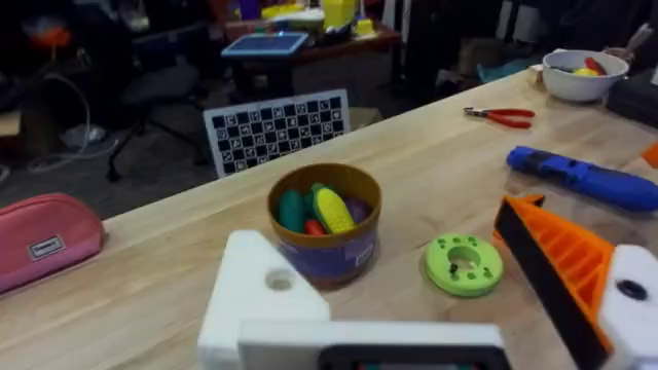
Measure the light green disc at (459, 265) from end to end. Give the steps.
Actual span ≈ 8.9 cm
Opposite edges: (425, 265), (502, 265)
Span in pixels = 502 - 425 = 77 px
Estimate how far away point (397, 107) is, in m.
2.791
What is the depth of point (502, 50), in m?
2.254
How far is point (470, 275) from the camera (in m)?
0.438
